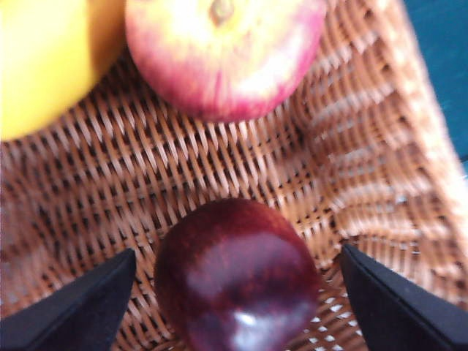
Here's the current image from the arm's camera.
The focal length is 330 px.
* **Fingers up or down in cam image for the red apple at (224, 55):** Up
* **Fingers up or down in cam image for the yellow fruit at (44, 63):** Up
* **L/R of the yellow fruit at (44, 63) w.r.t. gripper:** Left
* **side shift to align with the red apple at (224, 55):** 0.6 centimeters to the left
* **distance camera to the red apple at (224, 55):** 10.1 centimeters
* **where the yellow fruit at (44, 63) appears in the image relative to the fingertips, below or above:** Above
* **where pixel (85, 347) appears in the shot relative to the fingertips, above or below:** Below
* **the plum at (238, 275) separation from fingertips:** 1.8 centimeters
